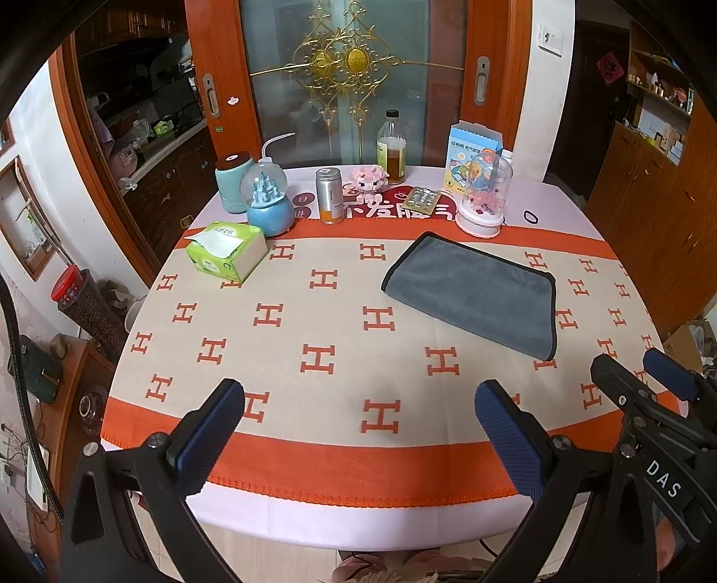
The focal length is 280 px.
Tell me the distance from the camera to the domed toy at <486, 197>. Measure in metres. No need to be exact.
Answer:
around 0.48 meters
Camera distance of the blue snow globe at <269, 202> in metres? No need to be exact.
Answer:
around 0.50 meters
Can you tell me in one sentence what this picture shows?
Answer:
A table in a home is covered with a cream and orange cloth patterned with H shapes, with a folded grey cloth, tissues, a can, a bottle and some ornaments on it, and dark gripper arms in the foreground.
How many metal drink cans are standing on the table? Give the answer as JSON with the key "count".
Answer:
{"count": 1}
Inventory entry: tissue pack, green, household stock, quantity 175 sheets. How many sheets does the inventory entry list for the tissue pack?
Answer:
The entry lists 175 sheets.
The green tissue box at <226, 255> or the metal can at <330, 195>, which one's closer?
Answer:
the green tissue box
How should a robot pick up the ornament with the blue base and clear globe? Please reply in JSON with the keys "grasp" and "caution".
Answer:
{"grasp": "hold it gently around the sturdy blue base and keep it upright", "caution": "avoid squeezing the clear globe, which may be fragile"}
